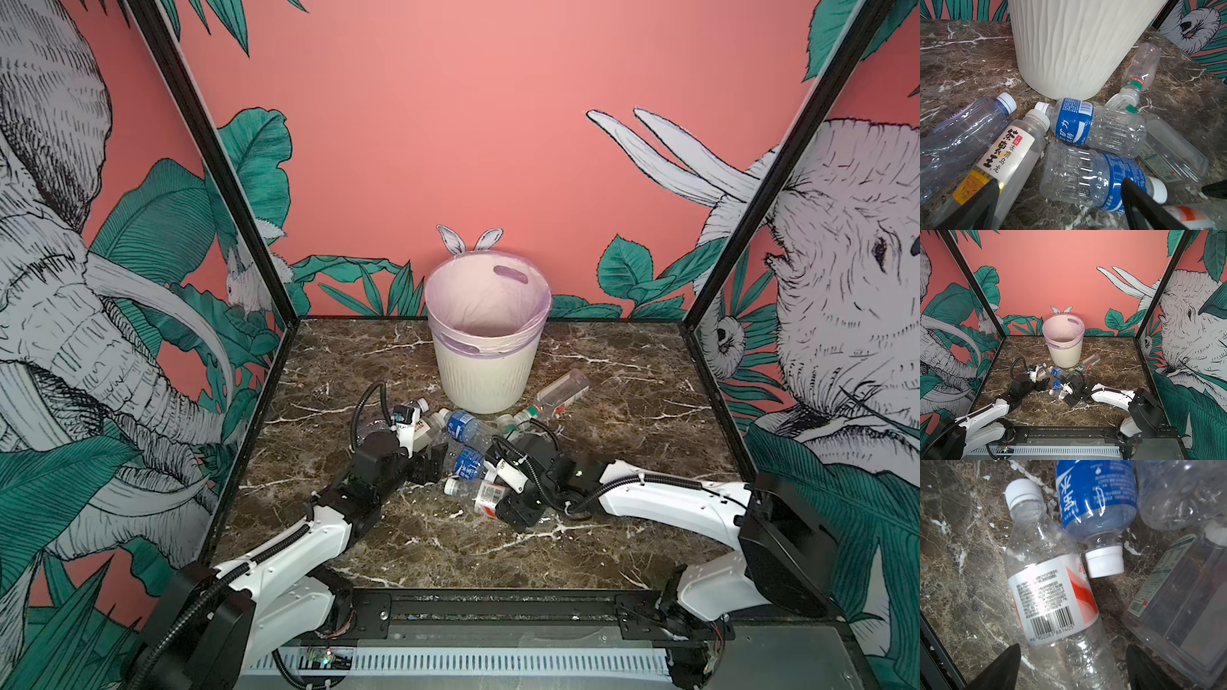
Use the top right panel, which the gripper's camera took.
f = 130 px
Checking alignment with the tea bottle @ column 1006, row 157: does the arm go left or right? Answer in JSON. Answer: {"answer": "left"}
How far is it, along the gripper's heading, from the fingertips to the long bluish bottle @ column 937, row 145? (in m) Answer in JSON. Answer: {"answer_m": 0.049}
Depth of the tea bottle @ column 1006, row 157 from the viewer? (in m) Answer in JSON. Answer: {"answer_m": 0.139}
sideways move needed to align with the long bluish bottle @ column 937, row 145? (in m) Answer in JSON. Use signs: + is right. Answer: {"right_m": -0.129}
